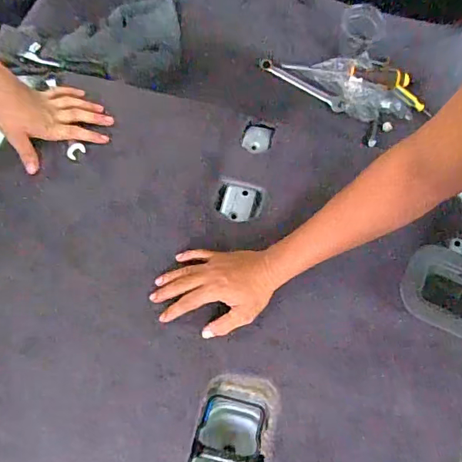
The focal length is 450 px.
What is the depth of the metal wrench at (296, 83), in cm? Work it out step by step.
Opposite edges: (260, 60), (342, 109)
True span across the view: about 18.6 cm
Apparent span = sqrt((342 - 260)^2 + (109 - 60)^2) = 96 px
Distance = focal length * true span / apparent span = 450 * 18.6 / 96 = 87.2 cm
